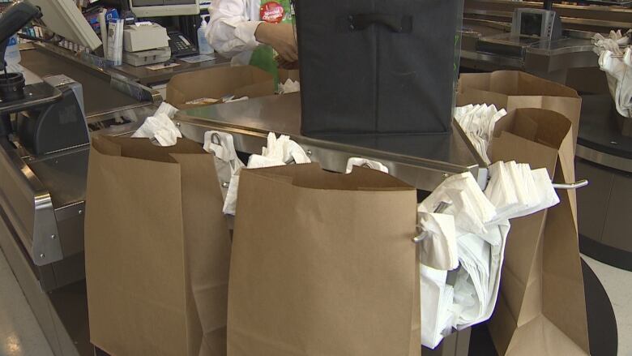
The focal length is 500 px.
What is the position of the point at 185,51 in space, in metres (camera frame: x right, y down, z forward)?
(-0.92, -0.90, 3.58)

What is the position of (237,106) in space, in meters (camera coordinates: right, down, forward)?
(-0.21, -0.19, 1.33)

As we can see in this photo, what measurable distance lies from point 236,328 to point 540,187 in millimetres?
564

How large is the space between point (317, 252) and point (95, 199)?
48 centimetres

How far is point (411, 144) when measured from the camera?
1.01 m

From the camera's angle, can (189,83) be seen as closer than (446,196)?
No

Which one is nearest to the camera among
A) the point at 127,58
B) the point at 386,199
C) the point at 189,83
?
the point at 386,199

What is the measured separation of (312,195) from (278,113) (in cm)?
59

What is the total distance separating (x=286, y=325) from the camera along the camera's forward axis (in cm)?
79

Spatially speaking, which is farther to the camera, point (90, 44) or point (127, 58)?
point (127, 58)

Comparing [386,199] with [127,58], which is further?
[127,58]

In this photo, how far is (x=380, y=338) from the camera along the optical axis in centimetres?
76

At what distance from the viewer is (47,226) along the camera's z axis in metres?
1.18

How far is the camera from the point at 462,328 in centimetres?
95

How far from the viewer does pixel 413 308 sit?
0.80m

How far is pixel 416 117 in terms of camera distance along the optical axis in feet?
3.39

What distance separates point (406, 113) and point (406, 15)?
0.63 ft

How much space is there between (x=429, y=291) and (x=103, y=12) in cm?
320

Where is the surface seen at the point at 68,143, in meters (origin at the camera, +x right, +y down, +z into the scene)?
(-0.74, -0.10, 1.51)

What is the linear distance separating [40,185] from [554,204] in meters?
1.14

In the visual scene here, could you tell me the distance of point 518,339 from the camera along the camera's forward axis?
102 cm

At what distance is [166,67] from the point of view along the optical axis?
3.25 m

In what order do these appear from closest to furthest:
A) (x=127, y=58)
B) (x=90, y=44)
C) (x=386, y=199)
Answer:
1. (x=386, y=199)
2. (x=90, y=44)
3. (x=127, y=58)
